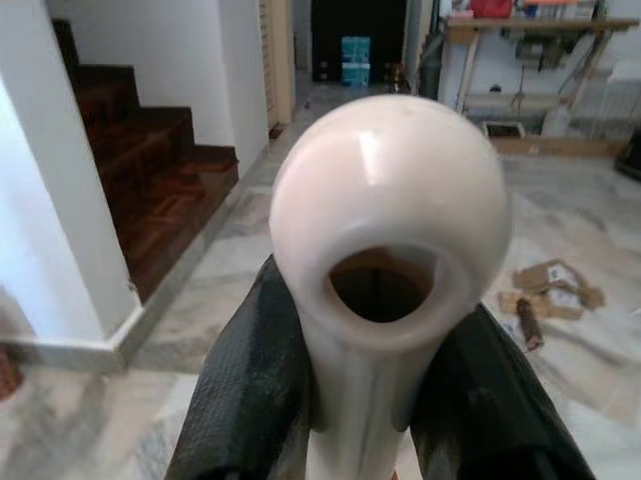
(1) does point [307, 137] sit closer to the lens than point [93, 395] does
Reply YES or NO.
Solution: YES.
(2) does point [190, 414] sit closer to the lens than point [90, 340] does
Reply YES or NO.
Solution: YES.
(3) does point [534, 315] sit closer to the lens than point [66, 292] does
Reply YES or NO.
Solution: NO.
(4) How far is point [32, 378] from where the picture was taken? Report lengths in millimeters. Answer in a sentence.
Solution: In this image, the depth of point [32, 378] is roughly 989 mm.
(5) Roughly how far is point [93, 395] from point [90, 340] in the actual scene? Report lengths in millimeters. Answer in a sentence.
Solution: The 3D distance between point [93, 395] and point [90, 340] comes to 127 mm.
